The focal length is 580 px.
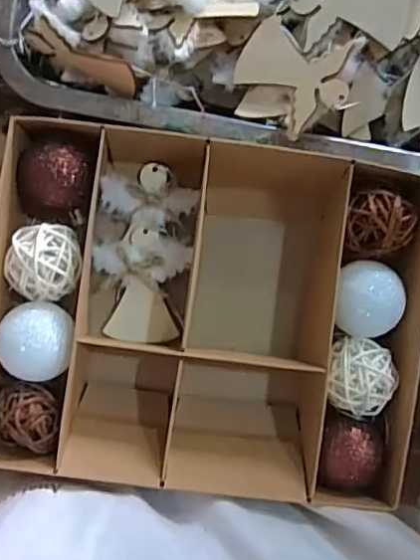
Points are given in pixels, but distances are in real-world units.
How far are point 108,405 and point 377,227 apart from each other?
0.17 m

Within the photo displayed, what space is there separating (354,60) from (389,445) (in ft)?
0.65

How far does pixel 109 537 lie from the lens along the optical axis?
246mm

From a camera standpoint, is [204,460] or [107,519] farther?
[204,460]

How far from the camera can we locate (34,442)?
281 millimetres

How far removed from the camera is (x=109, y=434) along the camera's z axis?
0.30 metres

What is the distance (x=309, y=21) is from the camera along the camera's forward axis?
308 mm

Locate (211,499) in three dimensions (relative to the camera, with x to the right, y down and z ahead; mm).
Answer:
(1, 107, 281)

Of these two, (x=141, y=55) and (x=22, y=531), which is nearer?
(x=22, y=531)

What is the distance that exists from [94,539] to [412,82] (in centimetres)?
28.1

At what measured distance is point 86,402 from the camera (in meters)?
0.30

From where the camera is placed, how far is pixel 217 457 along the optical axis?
29.7 centimetres

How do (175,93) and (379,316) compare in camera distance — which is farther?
(175,93)

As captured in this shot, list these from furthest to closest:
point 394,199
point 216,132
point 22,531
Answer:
point 216,132, point 394,199, point 22,531

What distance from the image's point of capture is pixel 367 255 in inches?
11.66

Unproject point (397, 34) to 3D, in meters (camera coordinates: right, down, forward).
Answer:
(0.097, -0.127, 0.302)

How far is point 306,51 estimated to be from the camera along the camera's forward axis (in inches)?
12.15

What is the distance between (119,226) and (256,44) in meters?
0.12

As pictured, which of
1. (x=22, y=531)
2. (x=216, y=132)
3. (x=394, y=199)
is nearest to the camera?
(x=22, y=531)

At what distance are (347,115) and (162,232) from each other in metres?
0.12

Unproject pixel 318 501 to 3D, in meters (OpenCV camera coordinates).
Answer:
(0.053, 0.107, 0.279)

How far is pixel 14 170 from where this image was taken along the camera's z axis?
28.2cm

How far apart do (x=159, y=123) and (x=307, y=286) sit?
0.387 ft
